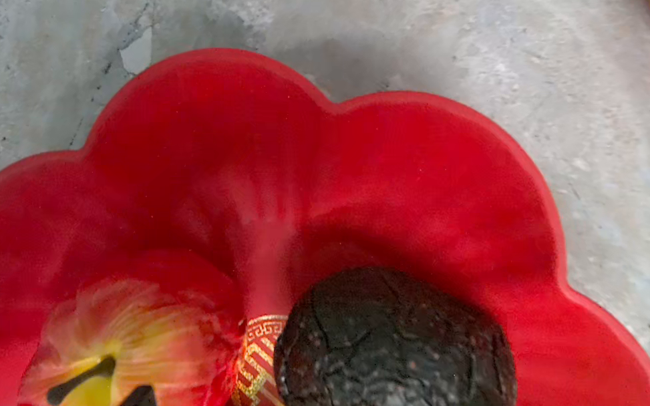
Query: Tell me how far into the scene pixel (435,135) sits, measured from the camera. Give it in millimetres. Leave out the unit.
Result: 146
Query: depth from camera for pixel (248,350)
Give it in millimetres. Leave out the unit.
Result: 202
Query: distance camera pixel (264,103)
Give it in millimetres. Leave out the unit.
Result: 150
Query: Judge whether pixel (365,49) lies more than 100 mm away from the camera.
Result: yep
Query: Need depth of pixel (455,285) from the camera. Give it in millimetres. Leave out the unit.
Result: 176
